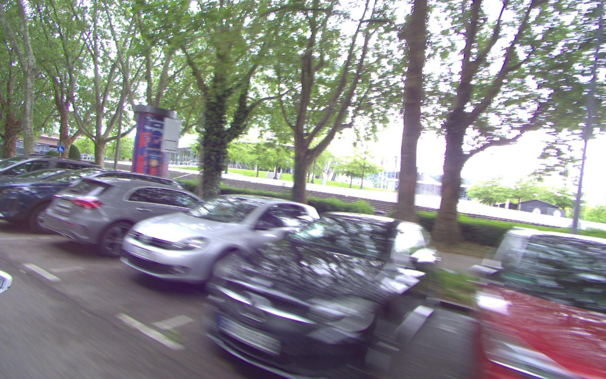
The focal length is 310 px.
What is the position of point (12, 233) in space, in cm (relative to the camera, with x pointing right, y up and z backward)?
(-608, -72, -649)

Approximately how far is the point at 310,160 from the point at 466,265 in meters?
9.24

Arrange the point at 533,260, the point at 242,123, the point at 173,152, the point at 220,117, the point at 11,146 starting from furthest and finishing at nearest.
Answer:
the point at 11,146
the point at 242,123
the point at 220,117
the point at 173,152
the point at 533,260

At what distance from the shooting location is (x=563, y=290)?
12.6 feet

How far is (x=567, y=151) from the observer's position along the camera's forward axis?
14.9 meters

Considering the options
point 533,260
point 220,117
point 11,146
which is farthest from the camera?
point 11,146

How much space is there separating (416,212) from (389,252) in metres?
2.36

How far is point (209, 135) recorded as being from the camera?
19596mm

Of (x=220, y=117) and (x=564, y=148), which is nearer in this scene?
(x=564, y=148)

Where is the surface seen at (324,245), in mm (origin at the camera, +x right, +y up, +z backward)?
(328, -728, -4952)

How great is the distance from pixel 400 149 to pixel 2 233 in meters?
8.44

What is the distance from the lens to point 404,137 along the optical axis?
659 centimetres

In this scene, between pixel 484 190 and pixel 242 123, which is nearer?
pixel 242 123

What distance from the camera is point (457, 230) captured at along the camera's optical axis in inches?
501

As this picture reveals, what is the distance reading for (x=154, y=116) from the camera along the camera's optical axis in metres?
11.8

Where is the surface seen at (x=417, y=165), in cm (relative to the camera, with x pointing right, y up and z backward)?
(237, 66, -651)

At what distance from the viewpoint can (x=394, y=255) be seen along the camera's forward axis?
373 cm

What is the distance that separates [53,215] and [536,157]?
19347 millimetres

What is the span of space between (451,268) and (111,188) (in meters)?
8.66

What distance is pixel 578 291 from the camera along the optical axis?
388cm

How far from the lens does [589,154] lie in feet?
35.4

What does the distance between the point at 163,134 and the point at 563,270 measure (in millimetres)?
11694

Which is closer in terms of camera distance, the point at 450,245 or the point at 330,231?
the point at 330,231
